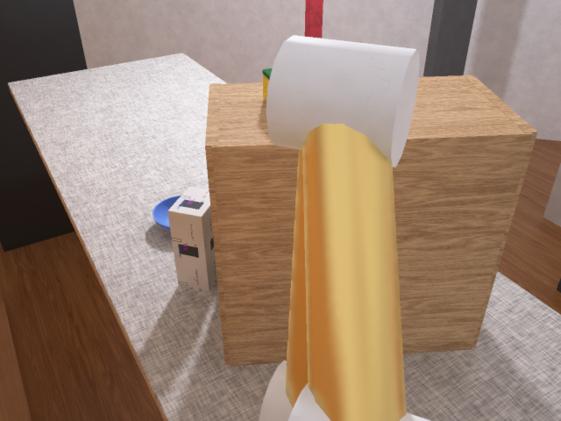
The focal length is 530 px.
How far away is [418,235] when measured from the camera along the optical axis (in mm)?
695

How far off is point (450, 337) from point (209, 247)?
16.29 inches

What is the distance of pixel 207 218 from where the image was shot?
87.7 cm

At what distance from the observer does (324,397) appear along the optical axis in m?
0.35

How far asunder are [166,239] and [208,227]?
0.706 feet

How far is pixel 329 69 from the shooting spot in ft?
1.22

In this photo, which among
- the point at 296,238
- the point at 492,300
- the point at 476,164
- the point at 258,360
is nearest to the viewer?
the point at 296,238

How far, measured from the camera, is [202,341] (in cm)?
84.5

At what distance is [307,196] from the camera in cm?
38.6

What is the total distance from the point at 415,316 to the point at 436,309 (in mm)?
33

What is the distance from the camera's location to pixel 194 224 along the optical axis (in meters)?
0.86

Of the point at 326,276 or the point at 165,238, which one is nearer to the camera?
the point at 326,276

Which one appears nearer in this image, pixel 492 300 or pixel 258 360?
pixel 258 360

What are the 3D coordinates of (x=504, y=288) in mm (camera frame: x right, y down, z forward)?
(399, 138, 947)

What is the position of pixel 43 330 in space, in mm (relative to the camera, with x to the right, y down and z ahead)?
(-934, 472, 2097)

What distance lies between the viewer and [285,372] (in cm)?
56.4

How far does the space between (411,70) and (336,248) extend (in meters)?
0.14
